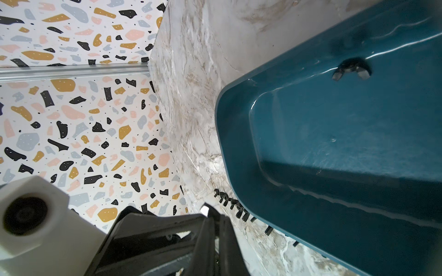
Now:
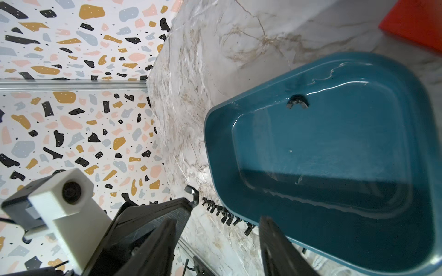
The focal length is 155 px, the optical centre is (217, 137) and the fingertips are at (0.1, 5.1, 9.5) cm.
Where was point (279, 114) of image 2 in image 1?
[317, 89]
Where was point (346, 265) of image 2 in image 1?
out of view
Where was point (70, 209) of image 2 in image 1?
[22, 244]
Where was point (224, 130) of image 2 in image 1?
[240, 115]
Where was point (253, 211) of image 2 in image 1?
[276, 213]
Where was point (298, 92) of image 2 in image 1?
[355, 55]
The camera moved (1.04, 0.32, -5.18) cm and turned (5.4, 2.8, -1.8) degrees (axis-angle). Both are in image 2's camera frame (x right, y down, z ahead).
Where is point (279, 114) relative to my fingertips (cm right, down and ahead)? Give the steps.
In image 1: (317, 89)
Lens distortion: small
Without the rotation = (317, 89) rotated by (-5.4, -2.8, 1.8) degrees = (306, 109)
Parallax in x = 306 − 279 = 27 px
Pixels from centre = 306 − 217 = 89 px
Depth = (focal length × move right − pixels from centre × move ahead) / parallax = (155 × 1.04 − 89 × (-5.18)) / 27 = (161.2 − (-461.02)) / 27 = 622.22 / 27 = 23.0 cm
Right of the camera ≈ 9.1 cm
Down from the camera ≈ -3.2 cm
Offset = (right, down, depth) − fingertips = (9.1, -3.2, 23.0) − (0.1, 5.1, 9.5) = (9.0, -8.3, 13.5) cm
Between the fingers? no
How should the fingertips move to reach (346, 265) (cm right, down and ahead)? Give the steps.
In image 1: out of view, so can't triangulate
Estimated depth ≈ 13.0 cm
Right of the camera ≈ 10.8 cm
Down from the camera ≈ 10.1 cm
Offset = (right, down, depth) − fingertips = (10.8, 10.1, 13.0) − (0.1, 5.1, 9.5) = (10.7, 5.0, 3.5) cm
Between the fingers? no
